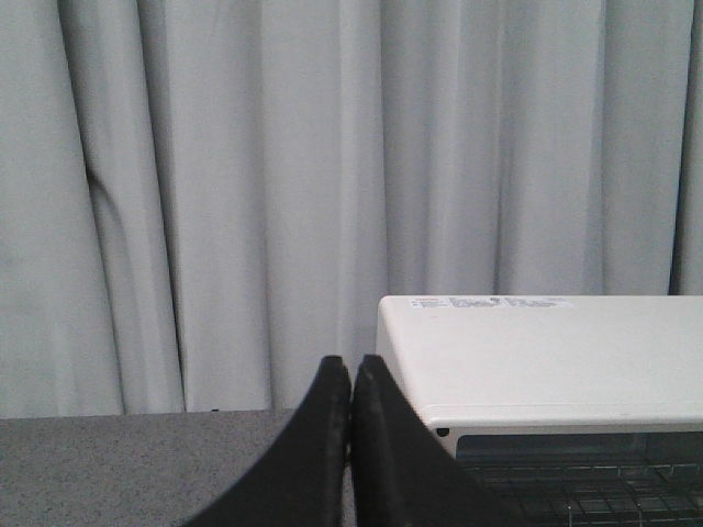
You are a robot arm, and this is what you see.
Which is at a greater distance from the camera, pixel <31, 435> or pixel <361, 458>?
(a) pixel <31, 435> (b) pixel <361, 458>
(a)
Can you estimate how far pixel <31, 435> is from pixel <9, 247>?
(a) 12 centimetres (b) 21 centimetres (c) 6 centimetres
(b)
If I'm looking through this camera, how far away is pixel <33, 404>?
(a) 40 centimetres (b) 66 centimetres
(b)
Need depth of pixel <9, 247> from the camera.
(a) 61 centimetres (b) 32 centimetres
(a)
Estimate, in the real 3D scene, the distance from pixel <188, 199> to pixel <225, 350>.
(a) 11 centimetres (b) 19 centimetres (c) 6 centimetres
(b)
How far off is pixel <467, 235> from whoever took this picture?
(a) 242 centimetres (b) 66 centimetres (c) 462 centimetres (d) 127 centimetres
(b)
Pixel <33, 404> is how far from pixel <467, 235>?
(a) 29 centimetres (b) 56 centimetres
(b)
